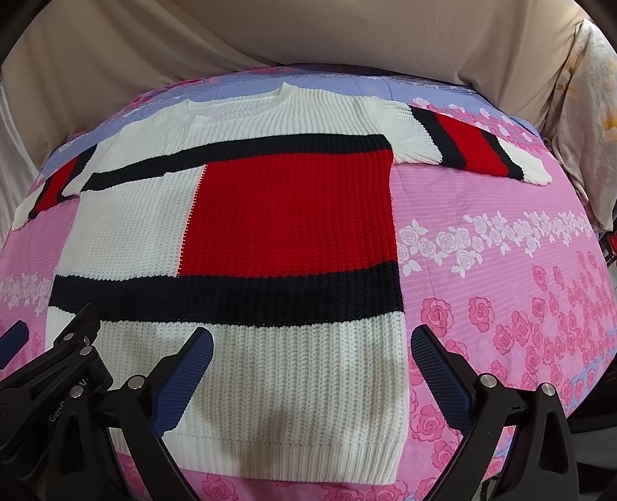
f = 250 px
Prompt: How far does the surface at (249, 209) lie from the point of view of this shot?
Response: 23.4 cm

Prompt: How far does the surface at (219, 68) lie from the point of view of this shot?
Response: 46.3 cm

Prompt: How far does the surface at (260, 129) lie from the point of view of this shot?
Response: 30.5 cm

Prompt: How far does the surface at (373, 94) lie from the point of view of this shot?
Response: 39.3 cm

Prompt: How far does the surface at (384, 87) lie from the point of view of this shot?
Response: 40.7 cm

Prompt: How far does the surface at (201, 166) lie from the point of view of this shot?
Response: 27.0 cm

